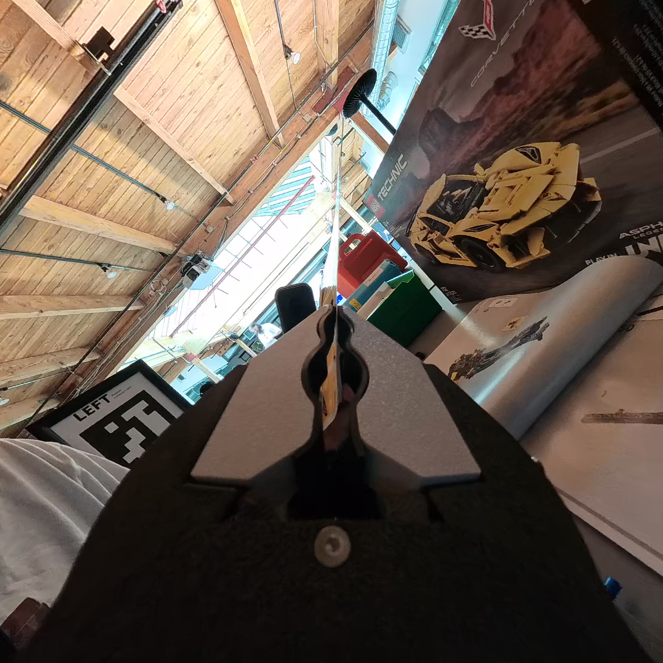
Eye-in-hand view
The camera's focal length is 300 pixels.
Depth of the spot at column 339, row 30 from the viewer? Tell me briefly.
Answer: About 4.3 m.
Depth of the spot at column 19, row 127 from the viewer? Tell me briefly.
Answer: About 2.4 m.
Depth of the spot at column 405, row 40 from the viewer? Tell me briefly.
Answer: About 4.7 m.
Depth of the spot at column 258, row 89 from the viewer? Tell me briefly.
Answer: About 3.8 m.
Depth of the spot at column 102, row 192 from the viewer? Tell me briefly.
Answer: About 3.4 m.
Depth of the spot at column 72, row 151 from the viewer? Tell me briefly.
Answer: About 2.8 m.
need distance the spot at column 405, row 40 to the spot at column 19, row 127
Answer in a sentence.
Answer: It's about 5.1 m.
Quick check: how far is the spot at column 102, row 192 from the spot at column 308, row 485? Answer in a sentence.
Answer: I'd say 4.4 m.
